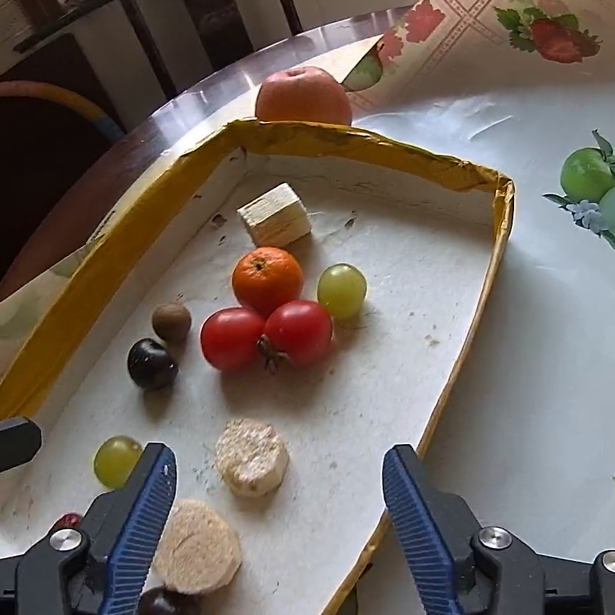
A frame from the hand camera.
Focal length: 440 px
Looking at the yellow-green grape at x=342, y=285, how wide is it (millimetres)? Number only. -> 23
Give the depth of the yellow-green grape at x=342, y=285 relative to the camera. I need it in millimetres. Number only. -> 203
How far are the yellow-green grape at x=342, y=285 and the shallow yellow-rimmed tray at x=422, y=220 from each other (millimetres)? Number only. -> 72
